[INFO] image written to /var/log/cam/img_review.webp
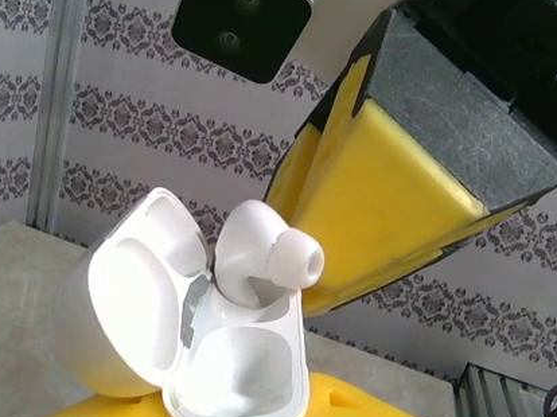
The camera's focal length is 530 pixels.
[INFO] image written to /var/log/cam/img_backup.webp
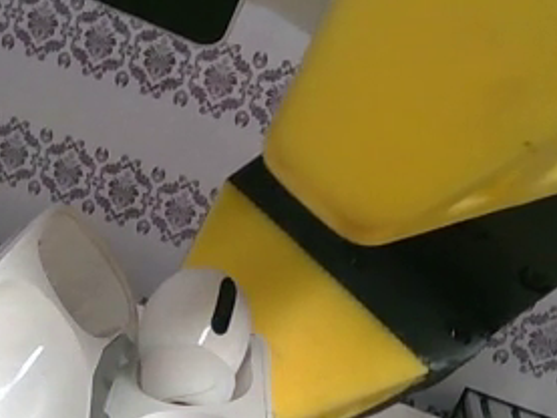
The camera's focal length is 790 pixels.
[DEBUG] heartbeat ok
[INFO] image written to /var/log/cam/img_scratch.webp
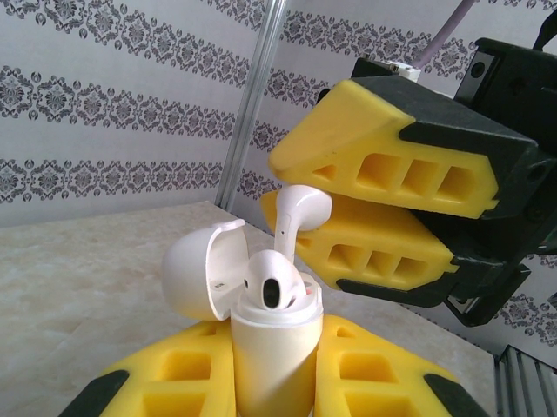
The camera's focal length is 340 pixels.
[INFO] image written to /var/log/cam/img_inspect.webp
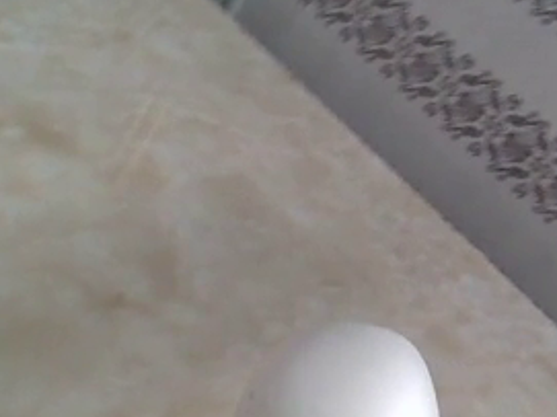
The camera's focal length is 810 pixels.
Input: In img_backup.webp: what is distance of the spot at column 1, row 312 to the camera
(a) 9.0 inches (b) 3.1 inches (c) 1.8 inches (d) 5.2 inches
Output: b
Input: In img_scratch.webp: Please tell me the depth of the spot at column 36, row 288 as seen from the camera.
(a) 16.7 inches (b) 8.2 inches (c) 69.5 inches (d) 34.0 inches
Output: a
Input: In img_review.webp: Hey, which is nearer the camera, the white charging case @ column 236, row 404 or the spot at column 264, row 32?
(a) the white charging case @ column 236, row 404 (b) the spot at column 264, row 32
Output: a
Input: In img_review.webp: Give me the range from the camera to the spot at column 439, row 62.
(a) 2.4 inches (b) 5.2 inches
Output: b
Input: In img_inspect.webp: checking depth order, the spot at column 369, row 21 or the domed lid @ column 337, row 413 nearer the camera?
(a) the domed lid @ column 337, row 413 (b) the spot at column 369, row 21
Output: a
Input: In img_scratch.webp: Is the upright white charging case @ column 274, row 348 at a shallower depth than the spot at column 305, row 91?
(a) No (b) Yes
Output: b
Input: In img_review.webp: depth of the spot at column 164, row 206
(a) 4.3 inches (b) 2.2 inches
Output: a
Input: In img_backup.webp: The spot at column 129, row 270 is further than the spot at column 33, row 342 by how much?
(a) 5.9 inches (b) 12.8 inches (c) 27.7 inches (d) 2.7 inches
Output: c
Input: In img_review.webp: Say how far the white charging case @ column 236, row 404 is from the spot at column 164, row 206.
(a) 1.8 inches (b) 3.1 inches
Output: a
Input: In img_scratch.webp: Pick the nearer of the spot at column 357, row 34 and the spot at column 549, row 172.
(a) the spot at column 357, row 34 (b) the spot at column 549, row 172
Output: b
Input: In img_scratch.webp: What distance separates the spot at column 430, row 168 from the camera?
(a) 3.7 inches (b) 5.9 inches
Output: a
